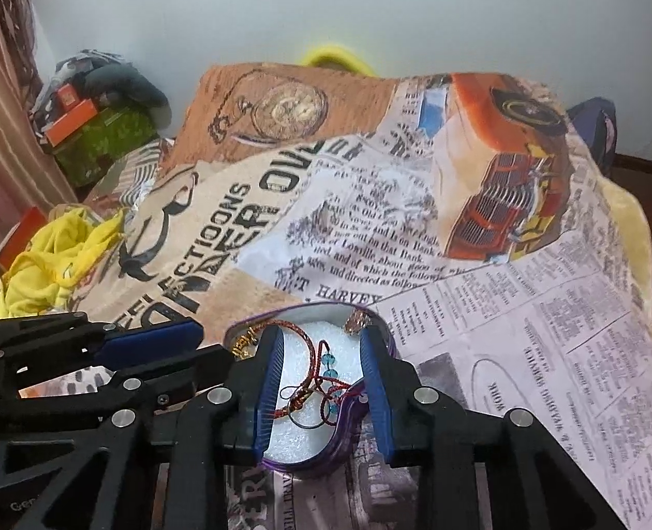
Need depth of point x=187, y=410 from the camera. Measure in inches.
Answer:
~2.8 inches
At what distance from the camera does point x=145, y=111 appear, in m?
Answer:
~1.374 metres
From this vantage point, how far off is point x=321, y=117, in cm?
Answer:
~47.8 centimetres
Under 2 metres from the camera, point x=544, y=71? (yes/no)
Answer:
Yes
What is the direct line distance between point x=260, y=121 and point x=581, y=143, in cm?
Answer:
~52.1 centimetres
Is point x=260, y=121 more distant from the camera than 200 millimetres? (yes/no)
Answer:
Yes
